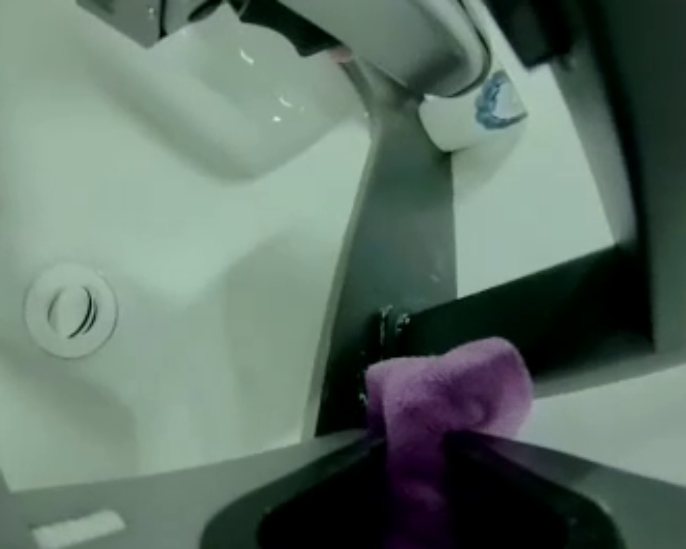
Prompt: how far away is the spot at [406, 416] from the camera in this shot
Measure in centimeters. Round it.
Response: The camera is 10 centimeters from the spot at [406, 416].

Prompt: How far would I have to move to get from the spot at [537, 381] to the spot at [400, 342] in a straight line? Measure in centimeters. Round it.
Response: They're about 6 centimeters apart.

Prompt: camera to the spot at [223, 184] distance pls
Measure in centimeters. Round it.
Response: Looks like 26 centimeters.

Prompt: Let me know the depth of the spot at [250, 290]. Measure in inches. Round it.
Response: I'd say 9 inches.

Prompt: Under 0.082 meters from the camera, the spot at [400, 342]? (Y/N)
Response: N.

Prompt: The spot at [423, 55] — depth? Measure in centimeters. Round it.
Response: That's 8 centimeters.

